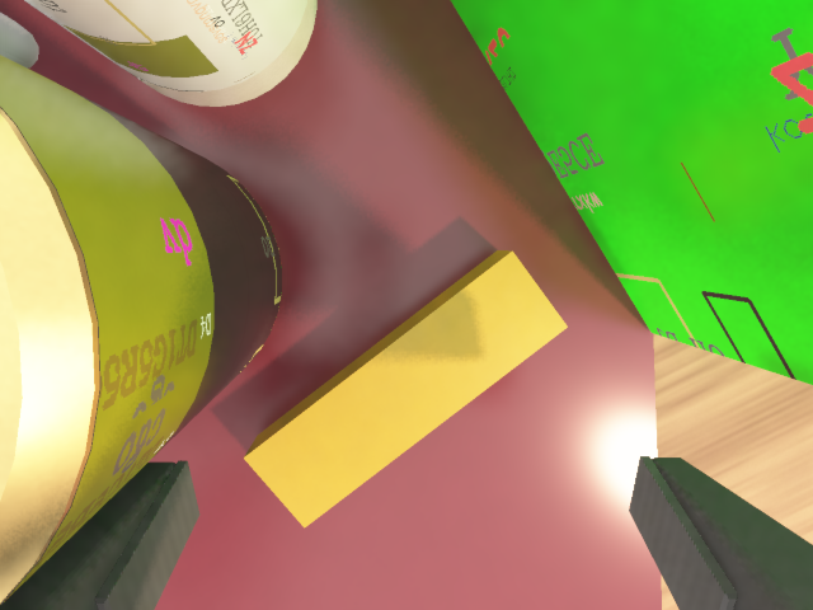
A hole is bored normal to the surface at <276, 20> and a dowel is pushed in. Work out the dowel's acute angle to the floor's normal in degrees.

90

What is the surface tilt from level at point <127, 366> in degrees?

90

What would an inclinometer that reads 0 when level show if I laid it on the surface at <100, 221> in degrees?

90

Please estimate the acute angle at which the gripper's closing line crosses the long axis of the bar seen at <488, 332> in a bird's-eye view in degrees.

37

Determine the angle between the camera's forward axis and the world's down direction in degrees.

8

